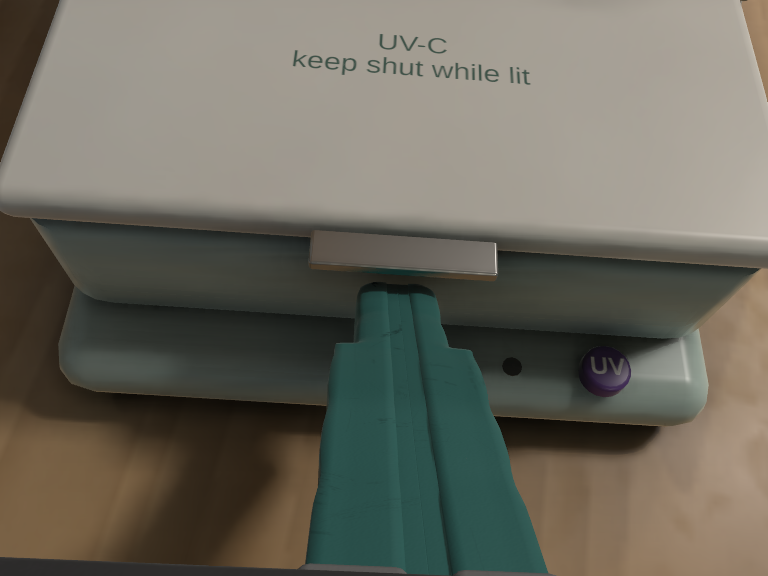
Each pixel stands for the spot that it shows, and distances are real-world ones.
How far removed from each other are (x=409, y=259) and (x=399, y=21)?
0.08 metres

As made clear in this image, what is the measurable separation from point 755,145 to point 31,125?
0.669ft

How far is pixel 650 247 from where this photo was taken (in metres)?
0.19

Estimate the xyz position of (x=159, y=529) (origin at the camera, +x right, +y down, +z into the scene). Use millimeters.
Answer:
(-73, 78, 235)

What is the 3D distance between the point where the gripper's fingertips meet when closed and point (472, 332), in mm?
43

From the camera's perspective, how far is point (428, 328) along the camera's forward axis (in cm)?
17.1

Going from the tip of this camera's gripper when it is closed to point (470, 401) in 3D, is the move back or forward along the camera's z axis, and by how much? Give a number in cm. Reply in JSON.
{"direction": "back", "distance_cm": 7.0}

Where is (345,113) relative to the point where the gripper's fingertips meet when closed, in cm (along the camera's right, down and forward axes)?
(-1.4, -6.0, -0.2)

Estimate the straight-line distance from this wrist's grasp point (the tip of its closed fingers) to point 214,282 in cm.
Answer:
5.7

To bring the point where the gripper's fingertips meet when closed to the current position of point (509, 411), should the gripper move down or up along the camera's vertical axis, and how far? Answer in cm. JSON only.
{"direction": "down", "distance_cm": 3.1}

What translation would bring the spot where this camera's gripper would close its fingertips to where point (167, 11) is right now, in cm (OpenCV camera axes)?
(-6.9, -9.4, 1.3)

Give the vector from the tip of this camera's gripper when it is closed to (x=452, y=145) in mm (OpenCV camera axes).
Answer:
(16, -50, -5)

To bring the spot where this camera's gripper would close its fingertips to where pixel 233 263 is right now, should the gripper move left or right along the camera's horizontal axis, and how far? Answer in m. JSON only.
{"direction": "left", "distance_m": 0.047}

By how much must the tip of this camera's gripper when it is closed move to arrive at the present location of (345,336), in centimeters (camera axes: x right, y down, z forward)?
(-1.5, 0.6, 3.0)

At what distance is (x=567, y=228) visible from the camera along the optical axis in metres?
0.19

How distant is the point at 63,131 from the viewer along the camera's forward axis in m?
0.20

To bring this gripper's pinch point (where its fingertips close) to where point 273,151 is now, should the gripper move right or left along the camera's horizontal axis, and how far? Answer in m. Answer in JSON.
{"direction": "left", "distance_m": 0.033}

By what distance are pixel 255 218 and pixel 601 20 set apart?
12.9 centimetres

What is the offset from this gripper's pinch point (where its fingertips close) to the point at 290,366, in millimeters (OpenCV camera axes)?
(-33, 15, 25)

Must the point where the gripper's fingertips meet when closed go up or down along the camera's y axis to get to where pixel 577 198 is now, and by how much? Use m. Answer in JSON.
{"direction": "up", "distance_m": 0.034}
